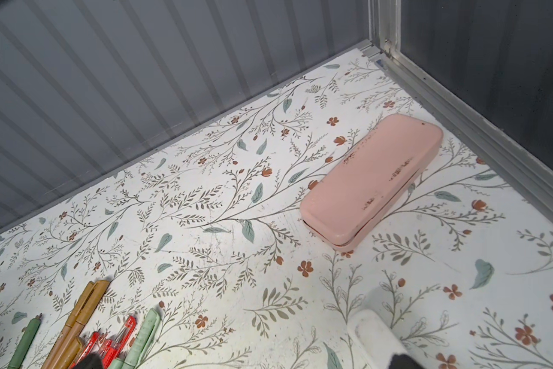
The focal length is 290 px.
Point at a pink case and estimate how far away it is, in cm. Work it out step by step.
Pixel: (350, 199)
Opposite edges: (319, 235), (421, 120)
Size in pixels = √((421 - 319)² + (235 - 120)²) = 154 px
Real size ≈ 16.5 cm
Distance from the camera = focal length · real size / size in pixels = 290 · 16.5 / 154 = 31.1 cm
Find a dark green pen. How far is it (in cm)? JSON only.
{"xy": [13, 368], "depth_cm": 38.1}
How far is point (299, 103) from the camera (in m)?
0.47
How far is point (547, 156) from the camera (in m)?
0.31
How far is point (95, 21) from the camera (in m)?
0.42
